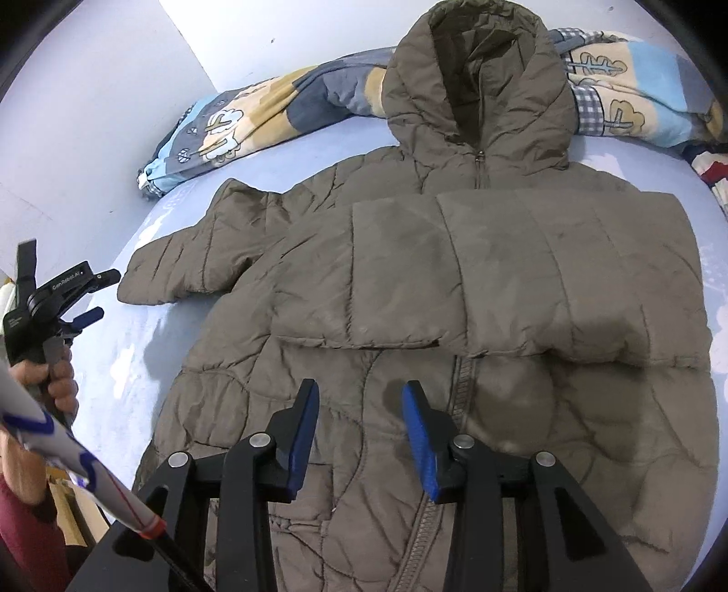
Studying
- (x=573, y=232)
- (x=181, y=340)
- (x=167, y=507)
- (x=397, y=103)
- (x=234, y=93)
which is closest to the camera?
(x=167, y=507)

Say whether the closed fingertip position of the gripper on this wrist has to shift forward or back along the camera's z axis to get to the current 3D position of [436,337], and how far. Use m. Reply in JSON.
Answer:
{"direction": "forward", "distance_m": 0.035}

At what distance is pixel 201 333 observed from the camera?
0.253 m

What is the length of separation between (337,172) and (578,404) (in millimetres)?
355

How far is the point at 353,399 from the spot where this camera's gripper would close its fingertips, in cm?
5.2

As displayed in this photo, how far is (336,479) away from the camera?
15.4 cm

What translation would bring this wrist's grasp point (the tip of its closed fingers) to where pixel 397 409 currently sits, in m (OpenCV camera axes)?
(0.022, 0.021, 0.037)

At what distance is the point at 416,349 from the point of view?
0.179m

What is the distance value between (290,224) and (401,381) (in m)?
0.215

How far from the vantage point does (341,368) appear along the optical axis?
18.9 cm

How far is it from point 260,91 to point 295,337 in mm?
733

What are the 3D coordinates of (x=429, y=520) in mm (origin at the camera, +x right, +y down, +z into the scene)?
(40, 118, 128)

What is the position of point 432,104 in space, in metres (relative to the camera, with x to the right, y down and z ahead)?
(0.085, -0.249, 0.253)

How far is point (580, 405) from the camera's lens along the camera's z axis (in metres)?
0.129

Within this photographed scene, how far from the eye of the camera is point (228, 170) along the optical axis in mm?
554

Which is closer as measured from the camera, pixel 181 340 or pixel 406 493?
pixel 406 493

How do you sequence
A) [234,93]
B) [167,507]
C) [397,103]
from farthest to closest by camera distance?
[234,93]
[397,103]
[167,507]

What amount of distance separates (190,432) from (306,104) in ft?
1.896

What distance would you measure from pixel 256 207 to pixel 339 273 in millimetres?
196

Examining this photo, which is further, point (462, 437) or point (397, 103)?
point (397, 103)

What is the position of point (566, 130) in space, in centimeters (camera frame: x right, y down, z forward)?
(24.6, -22.1, 21.0)

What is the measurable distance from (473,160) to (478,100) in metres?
0.140

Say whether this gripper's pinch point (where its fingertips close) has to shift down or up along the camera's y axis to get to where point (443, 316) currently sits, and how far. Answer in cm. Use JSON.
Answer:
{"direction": "up", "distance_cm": 3.6}

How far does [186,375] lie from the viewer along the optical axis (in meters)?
0.229

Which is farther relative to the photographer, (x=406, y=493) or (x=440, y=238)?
(x=440, y=238)

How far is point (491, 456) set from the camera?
67 mm

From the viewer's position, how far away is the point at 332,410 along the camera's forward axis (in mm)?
178
